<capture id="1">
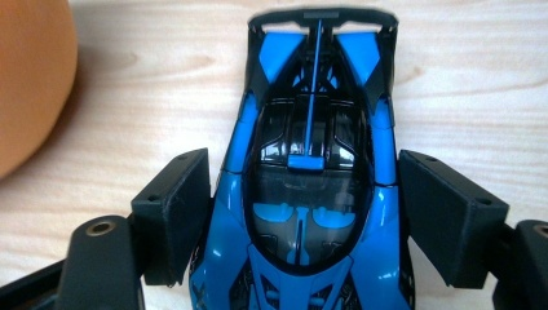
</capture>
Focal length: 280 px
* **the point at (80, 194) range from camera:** 13.9 cm
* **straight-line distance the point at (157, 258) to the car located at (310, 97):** 6.4 cm
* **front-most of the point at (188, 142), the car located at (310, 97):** the car located at (310, 97)
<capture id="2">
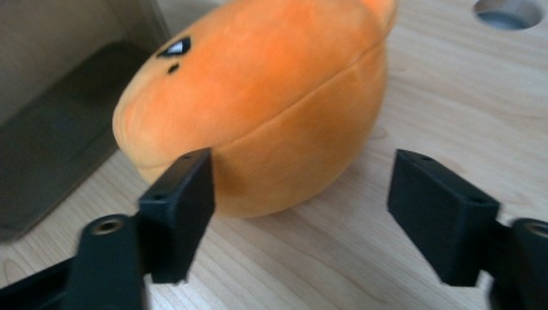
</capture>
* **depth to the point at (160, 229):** 6.7 cm
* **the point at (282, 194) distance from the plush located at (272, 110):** 4.3 cm
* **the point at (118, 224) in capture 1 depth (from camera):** 6.2 cm
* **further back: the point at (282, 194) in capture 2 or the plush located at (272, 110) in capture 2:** the point at (282, 194) in capture 2
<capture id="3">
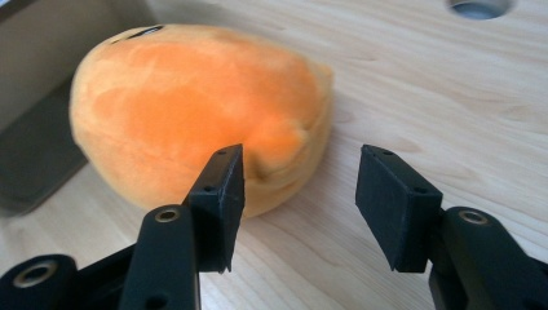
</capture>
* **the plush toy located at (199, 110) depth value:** 14.5 cm
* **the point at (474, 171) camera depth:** 17.4 cm
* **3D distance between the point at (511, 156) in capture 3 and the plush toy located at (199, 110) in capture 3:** 19.0 cm
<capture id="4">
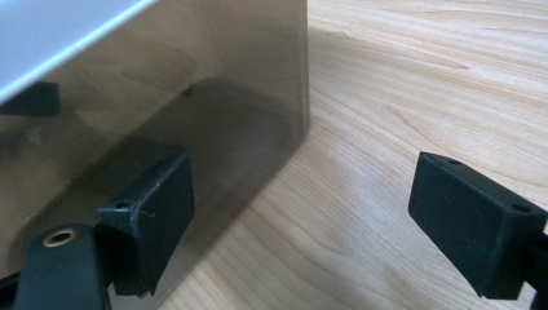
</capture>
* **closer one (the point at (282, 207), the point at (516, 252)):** the point at (516, 252)
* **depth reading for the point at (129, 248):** 6.4 cm
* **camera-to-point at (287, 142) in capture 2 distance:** 11.6 cm
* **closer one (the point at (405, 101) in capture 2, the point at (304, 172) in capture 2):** the point at (304, 172) in capture 2
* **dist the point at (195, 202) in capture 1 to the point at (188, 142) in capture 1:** 7.0 cm
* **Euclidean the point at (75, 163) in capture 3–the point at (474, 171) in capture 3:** 30.5 cm
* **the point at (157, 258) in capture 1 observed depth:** 6.6 cm
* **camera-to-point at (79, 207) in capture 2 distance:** 20.2 cm
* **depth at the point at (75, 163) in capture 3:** 24.2 cm
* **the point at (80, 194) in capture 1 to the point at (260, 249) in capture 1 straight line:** 11.2 cm
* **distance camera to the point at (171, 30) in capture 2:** 29.4 cm
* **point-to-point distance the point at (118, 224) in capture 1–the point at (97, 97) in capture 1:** 13.4 cm
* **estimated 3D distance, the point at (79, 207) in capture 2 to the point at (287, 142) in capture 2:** 17.5 cm
